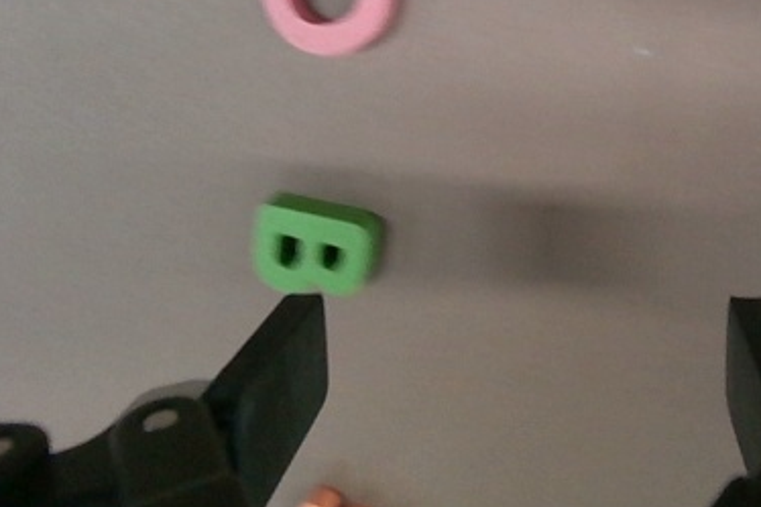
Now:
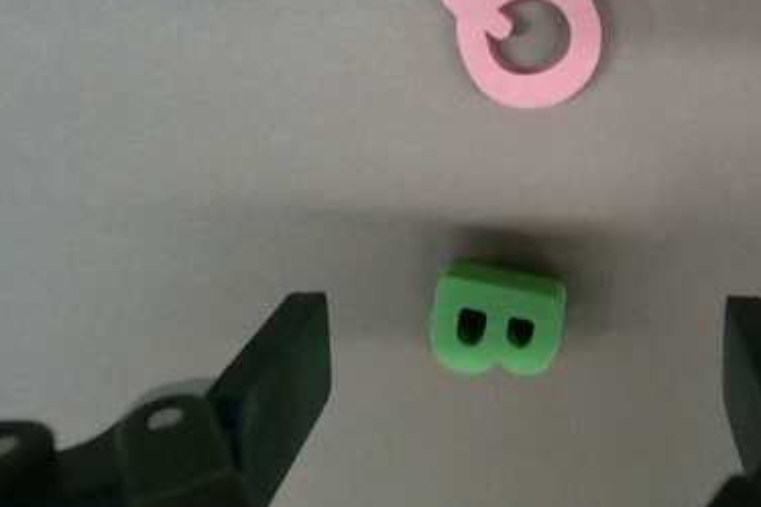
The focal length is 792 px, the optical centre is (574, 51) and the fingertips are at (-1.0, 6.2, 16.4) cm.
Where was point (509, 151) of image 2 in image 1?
[318, 94]
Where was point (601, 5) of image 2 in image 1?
out of view
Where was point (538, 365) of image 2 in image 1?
[351, 287]
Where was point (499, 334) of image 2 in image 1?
[314, 259]
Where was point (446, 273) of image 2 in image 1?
[263, 202]
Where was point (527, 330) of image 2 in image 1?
[340, 255]
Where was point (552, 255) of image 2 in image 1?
[360, 187]
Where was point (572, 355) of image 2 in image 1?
[385, 279]
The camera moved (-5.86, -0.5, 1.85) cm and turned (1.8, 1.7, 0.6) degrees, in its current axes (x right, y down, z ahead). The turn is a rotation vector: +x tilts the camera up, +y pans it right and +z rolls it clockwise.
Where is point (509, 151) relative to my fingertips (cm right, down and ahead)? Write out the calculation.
Same point in image 1: (318, 94)
Lens distortion: small
Without the rotation = (318, 94) rotated by (-1.8, -1.7, -0.6) degrees = (292, 122)
Disparity in x = 292 - 509 = -217 px
Pixels from centre = 292 - 574 = -282 px
Depth = (focal length * move right - pixels from centre * move ahead) / disparity = (792 * (-5.86) - (-282) * 1.85) / (-217) = (-4641.12 - (-521.7)) / (-217) = -4119.42 / (-217) = 19.0 cm
Right of the camera = (x - centre x) * depth / focal length = (509 - 574) * 19.0 / 792 = -1.6 cm
Down from the camera = (y - centre y) * depth / focal length = (151 - 51) * 19.0 / 792 = 2.4 cm
Offset = (right, down, depth) - fingertips = (-1.6, 2.4, 19.0) - (-1.0, 6.2, 16.4) = (-0.6, -3.8, 2.6) cm
Between the fingers? no
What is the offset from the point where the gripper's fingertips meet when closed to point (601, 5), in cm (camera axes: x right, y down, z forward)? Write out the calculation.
Same point in image 1: out of view, so can't triangulate
Depth: about 18.2 cm
Right of the camera = (x - centre x) * depth / focal length = (601 - 574) * 18.2 / 792 = 0.6 cm
Down from the camera = (y - centre y) * depth / focal length = (5 - 51) * 18.2 / 792 = -1.1 cm
Offset = (right, down, depth) - fingertips = (0.6, -1.1, 18.2) - (-1.0, 6.2, 16.4) = (1.6, -7.3, 1.8) cm
Between the fingers? no
